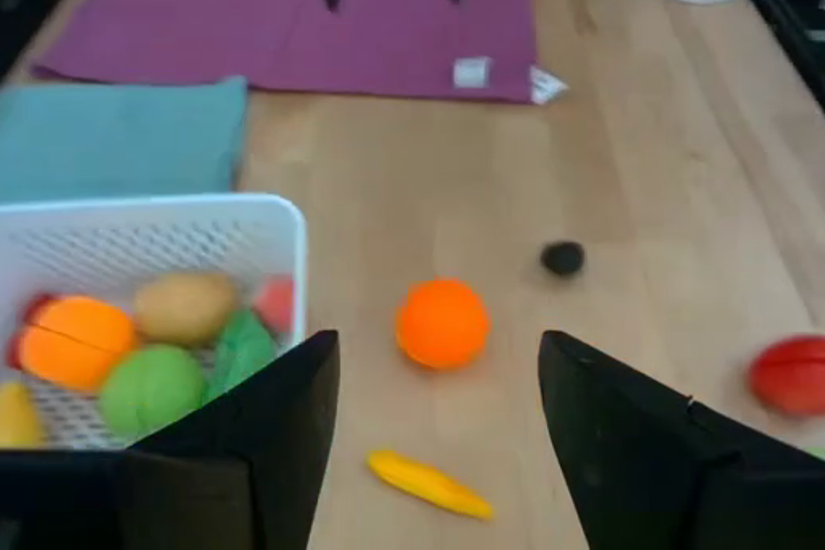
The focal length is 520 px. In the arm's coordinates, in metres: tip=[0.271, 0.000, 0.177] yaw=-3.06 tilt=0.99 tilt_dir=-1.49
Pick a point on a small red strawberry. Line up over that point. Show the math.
Small red strawberry: at (808, 374)
Where the gripper would land: (408, 527)
Error right in the image ≈ 0.212 m
Error up in the image ≈ 0.066 m
Image right, in the arm's axes = (cos(yaw), sin(yaw)) = (cos(-3.06), sin(-3.06)) = (-0.997, -0.082)
Image up, in the arm's axes = (-sin(yaw), cos(yaw)) = (0.082, -0.997)
Move = error right * image right + error up * image up = 0.212 * (-0.997, -0.082) + 0.066 * (0.082, -0.997) = (-0.206, -0.083) m
Goal = tip + move = (0.271, 0.000) + (-0.206, -0.083) = (0.065, -0.083) m
Length of the move = sqrt((-0.206)^2 + (-0.083)^2) = 0.222 m
Already lined up (within 0.02 m)? 0.222 >= 0.02, so no
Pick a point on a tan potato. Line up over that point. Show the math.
Tan potato: at (186, 302)
Where the gripper would land: (408, 527)
Error right in the image ≈ -0.122 m
Error up in the image ≈ 0.106 m
Image right, in the arm's axes = (cos(yaw), sin(yaw)) = (cos(-3.06), sin(-3.06)) = (-0.997, -0.082)
Image up, in the arm's axes = (-sin(yaw), cos(yaw)) = (0.082, -0.997)
Move = error right * image right + error up * image up = -0.122 * (-0.997, -0.082) + 0.106 * (0.082, -0.997) = (0.130, -0.096) m
Goal = tip + move = (0.271, 0.000) + (0.130, -0.096) = (0.401, -0.096) m
Length of the move = sqrt(0.130^2 + (-0.096)^2) = 0.162 m
Already lined up (within 0.02 m)? 0.162 >= 0.02, so no
